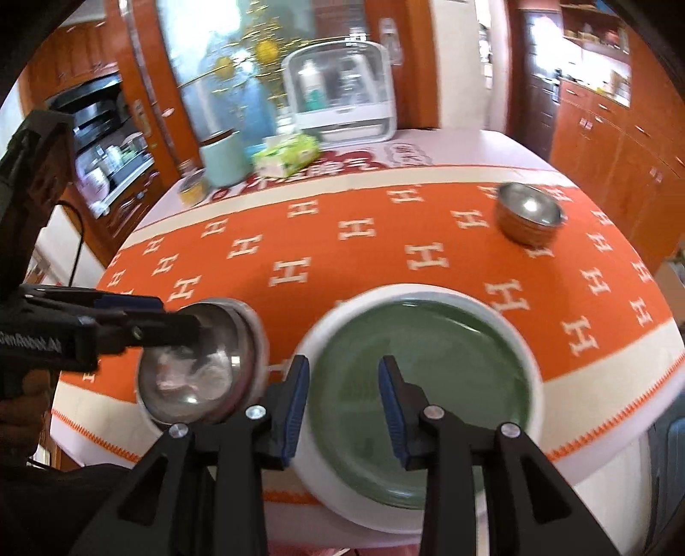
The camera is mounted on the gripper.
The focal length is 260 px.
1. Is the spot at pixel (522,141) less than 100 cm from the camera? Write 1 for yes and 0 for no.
0
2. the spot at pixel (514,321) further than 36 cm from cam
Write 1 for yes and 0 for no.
0
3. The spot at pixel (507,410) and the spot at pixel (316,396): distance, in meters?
roughly 0.157 m
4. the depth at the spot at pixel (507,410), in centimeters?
16.7 cm or so.
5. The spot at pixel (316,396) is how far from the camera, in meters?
Depth: 0.191 m.
